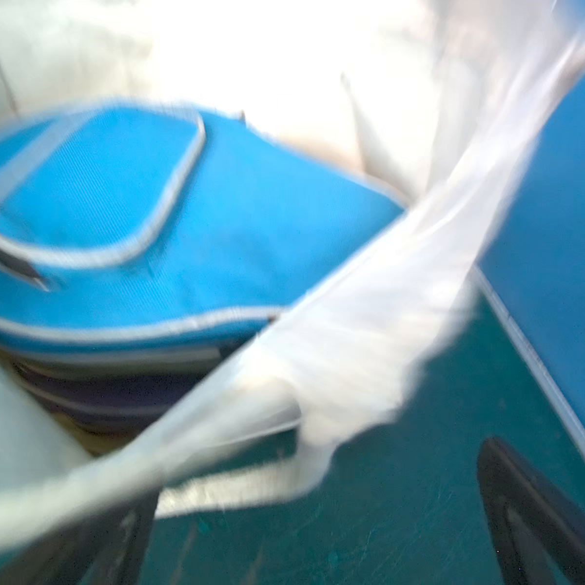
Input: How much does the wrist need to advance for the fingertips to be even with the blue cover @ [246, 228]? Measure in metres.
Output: 0.122m.
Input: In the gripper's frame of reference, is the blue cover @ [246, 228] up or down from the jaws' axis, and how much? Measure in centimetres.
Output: Up 2.7cm.
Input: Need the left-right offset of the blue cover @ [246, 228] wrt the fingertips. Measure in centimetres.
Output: Left 3.7cm.
